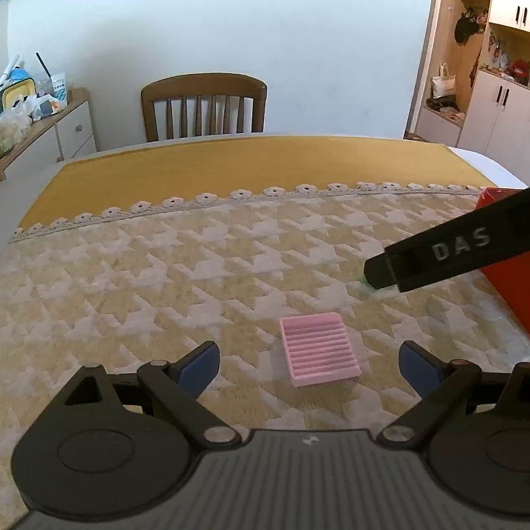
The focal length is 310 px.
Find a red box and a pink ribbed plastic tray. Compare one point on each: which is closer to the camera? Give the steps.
Red box: pixel (520, 278), depth ≈ 21.2 cm
Pink ribbed plastic tray: pixel (316, 341), depth ≈ 17.8 cm
Compare the depths: 17.8 < 21.2
Closer: pink ribbed plastic tray
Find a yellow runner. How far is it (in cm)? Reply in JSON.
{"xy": [221, 166], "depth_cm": 34.3}
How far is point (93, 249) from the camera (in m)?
0.222
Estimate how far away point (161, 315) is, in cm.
18.6
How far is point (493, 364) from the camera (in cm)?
18.3
